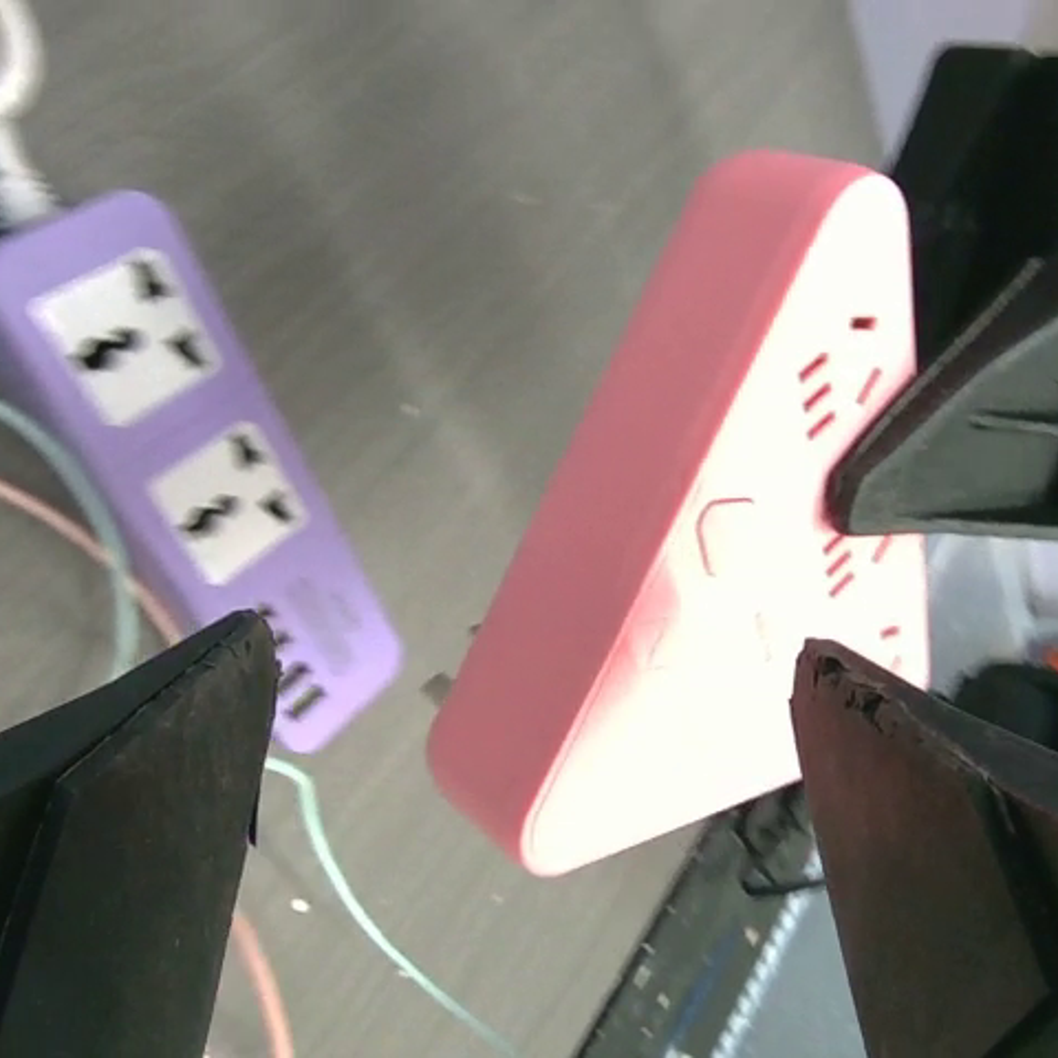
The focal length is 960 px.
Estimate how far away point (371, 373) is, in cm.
32.0
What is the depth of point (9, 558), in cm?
24.6
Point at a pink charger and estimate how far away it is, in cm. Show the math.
Location: (613, 726)
Endpoints: (606, 855), (907, 225)
Span in the image = √((907 − 606)² + (855 − 225)²) = 698 px
Actual span ≈ 12.4 cm
Distance from the camera = focal length × actual span / span in the image = 960 × 12.4 / 698 = 17.1 cm
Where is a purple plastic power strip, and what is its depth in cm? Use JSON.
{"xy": [100, 318], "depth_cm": 22.6}
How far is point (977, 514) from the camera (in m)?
0.20
